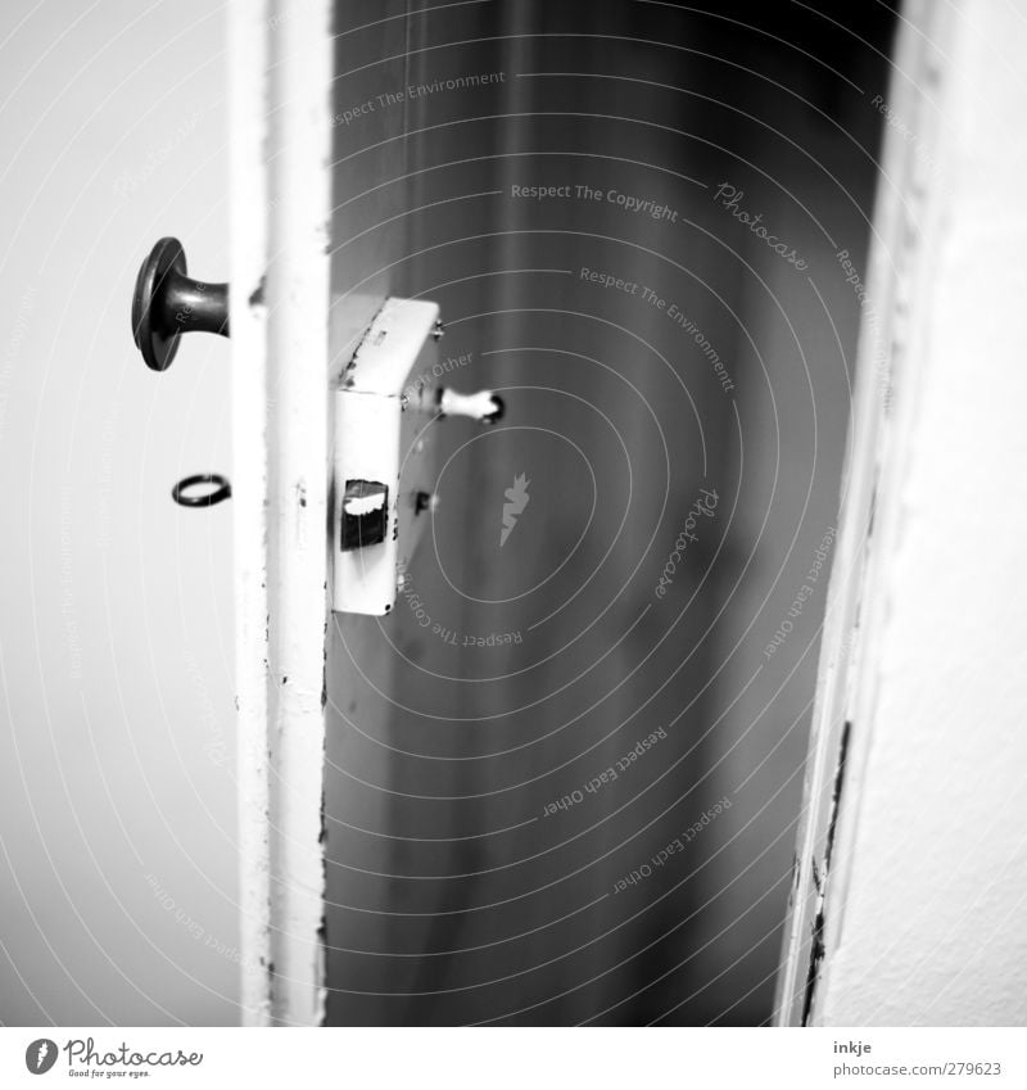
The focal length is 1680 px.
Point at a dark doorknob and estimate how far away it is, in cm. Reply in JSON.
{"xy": [173, 304], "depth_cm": 72.8}
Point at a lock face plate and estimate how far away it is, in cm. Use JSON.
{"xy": [384, 456], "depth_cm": 73.4}
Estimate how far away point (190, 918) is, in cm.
101.2
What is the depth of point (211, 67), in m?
0.827
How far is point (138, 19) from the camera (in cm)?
81.5
